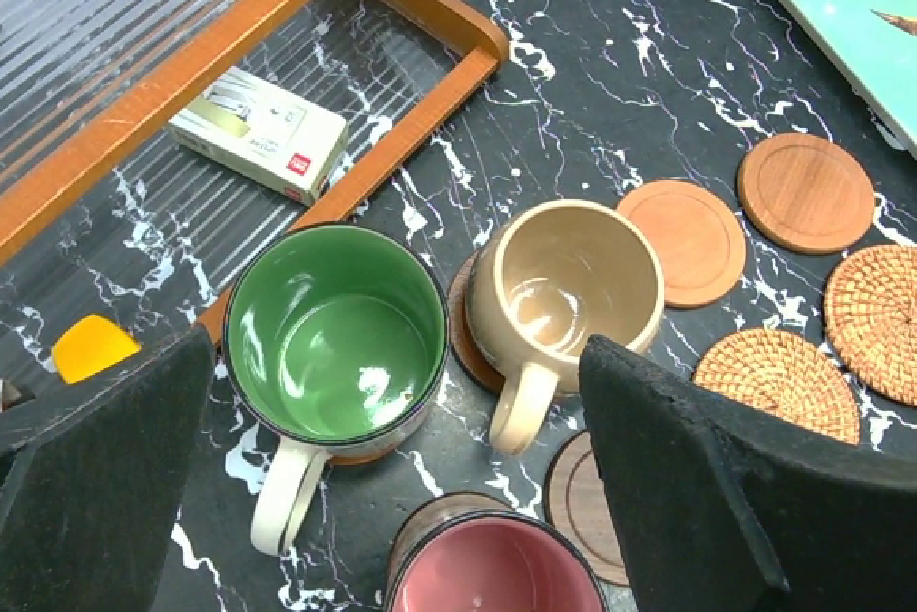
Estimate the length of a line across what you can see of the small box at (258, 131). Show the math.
Actual span ≈ 6.0 cm
Endpoints: (239, 171), (280, 89)
Span in the image = √((280 − 239)² + (171 − 89)²) = 92 px
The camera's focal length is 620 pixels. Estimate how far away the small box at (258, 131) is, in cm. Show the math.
Depth = focal length × actual span / span in the image = 620 × 6.0 / 92 = 40.4 cm
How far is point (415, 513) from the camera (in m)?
0.357
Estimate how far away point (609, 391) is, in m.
0.127
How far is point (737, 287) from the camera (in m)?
0.404
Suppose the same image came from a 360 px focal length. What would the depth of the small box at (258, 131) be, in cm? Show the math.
Depth = focal length × actual span / span in the image = 360 × 6.0 / 92 = 23.5 cm
